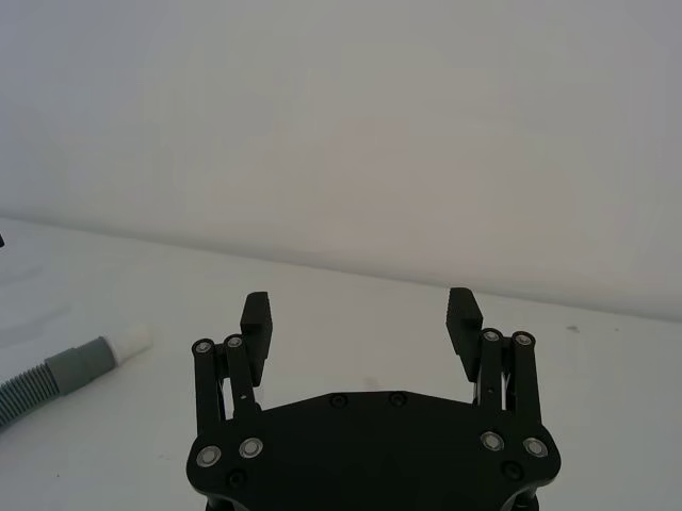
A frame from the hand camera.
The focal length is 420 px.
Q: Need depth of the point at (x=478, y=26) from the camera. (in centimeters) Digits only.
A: 33.0
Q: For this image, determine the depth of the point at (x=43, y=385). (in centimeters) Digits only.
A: 28.3
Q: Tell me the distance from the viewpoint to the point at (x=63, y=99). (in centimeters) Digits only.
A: 44.3
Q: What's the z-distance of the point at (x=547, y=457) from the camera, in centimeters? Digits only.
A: 10.0
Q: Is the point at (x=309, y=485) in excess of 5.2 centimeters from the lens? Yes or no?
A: Yes
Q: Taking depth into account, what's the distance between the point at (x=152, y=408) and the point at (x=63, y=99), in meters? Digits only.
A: 0.353
